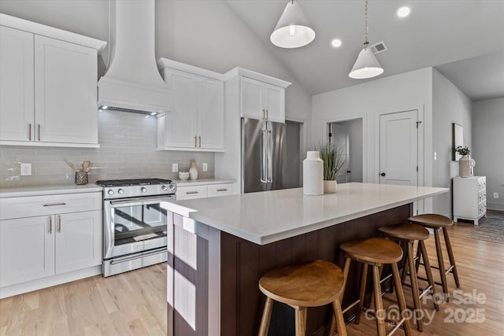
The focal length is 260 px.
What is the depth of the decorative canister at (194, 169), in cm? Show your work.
Endpoints: (192, 160), (194, 180)
Physical size ≈ 29.7 cm
Size in pixels = √((194 - 192)² + (180 - 160)²) = 20 px
Depth = focal length × physical size / size in pixels = 260 × 29.7 / 20 = 386.1 cm
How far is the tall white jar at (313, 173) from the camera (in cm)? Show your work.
Endpoints: (313, 150), (313, 195)
Physical size ≈ 33.0 cm
Size in pixels = 195 - 150 = 45 px
Depth = focal length × physical size / size in pixels = 260 × 33.0 / 45 = 190.7 cm
